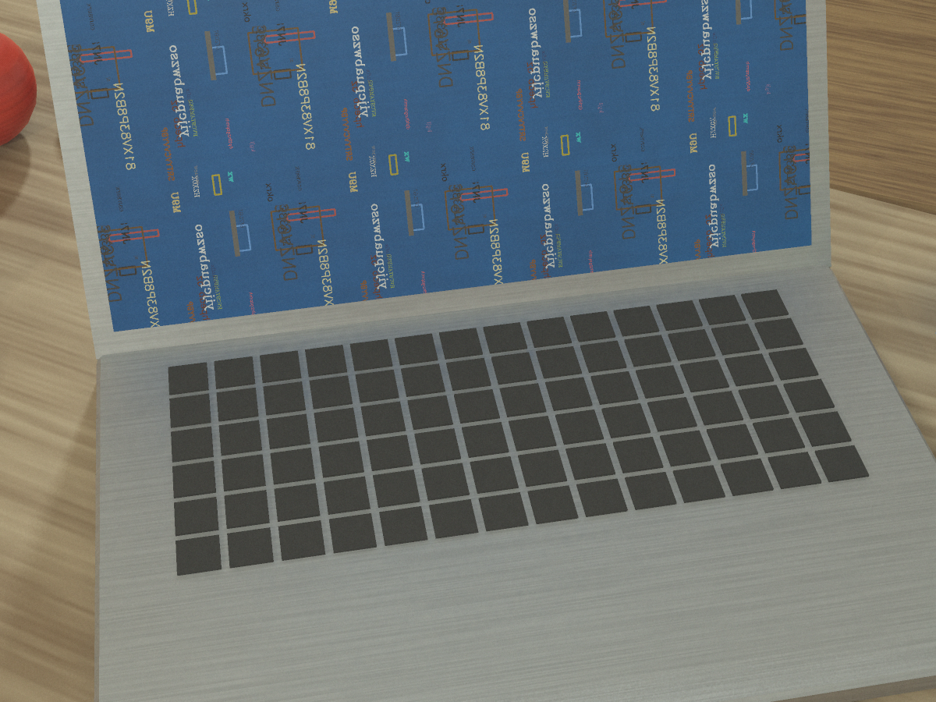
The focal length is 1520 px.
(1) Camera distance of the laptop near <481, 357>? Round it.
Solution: About 25in.
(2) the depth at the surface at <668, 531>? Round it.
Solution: About 22in.
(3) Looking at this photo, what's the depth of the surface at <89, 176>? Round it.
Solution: About 24in.
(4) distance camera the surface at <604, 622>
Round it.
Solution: About 21in.
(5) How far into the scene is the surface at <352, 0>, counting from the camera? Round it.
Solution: About 24in.
